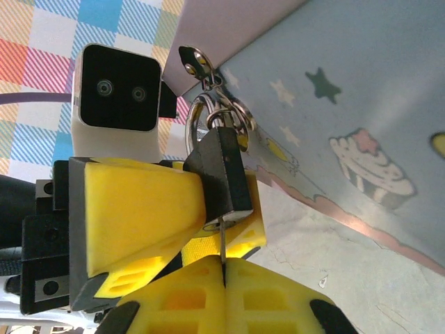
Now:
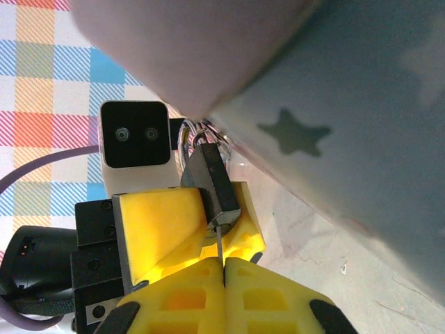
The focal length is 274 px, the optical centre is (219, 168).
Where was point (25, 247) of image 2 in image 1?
out of view
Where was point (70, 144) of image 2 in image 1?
[44, 86]
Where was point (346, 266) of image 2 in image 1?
[326, 280]
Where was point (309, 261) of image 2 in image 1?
[285, 264]
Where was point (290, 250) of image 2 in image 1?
[266, 247]
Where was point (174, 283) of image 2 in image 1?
on the gripper
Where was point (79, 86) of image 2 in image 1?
[64, 22]
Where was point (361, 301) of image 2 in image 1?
hidden
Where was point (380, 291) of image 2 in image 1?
[359, 315]
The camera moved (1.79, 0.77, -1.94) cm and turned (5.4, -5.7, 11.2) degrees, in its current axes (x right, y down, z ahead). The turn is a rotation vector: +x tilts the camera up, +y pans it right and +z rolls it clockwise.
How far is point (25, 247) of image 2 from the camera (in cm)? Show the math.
Match in image 1: out of view, so can't triangulate
Depth ≈ 19.9 cm
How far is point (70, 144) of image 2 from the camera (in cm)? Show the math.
Match in image 1: (44, 86)
Lens distortion: small
With the camera's turn undone = (44, 86) rotated by (-5.4, 5.7, -11.2) degrees = (74, 147)
Disparity in x = 74 − 70 = 4 px, too small to triangulate
Depth ≈ 70.0 cm
